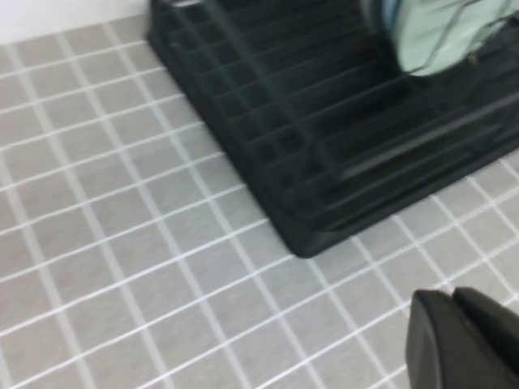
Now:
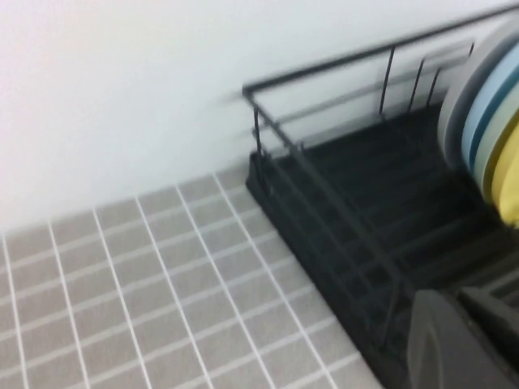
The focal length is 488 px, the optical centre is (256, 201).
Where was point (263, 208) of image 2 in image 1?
[168, 68]
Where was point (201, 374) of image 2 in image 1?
[93, 242]
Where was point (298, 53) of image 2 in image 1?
out of view
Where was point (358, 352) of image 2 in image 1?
[267, 218]
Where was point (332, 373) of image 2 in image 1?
[238, 235]
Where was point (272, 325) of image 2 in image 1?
[174, 191]
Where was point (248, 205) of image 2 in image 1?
[150, 63]
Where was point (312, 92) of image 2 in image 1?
out of view
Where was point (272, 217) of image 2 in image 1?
[176, 76]
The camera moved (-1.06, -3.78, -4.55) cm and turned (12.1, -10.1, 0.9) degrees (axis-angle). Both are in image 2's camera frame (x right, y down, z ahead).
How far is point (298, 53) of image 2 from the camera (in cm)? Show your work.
In image 1: out of view, so can't triangulate
Depth ≈ 54.2 cm
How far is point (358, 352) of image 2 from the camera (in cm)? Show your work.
In image 1: (267, 218)
Lens distortion: small
Without the rotation = (267, 218) rotated by (-12.1, 10.1, -0.9) degrees = (357, 324)
Shift in y = 324 − 352 = -28 px
Pixels from centre = 324 − 201 = 123 px
Depth = (focal length × move down − pixels from centre × move ahead) / shift = (488 × (-3.78) − 123 × (-4.55)) / (-28) = (-1844.64 − (-559.65)) / (-28) = -1284.99 / (-28) = 45.9 cm
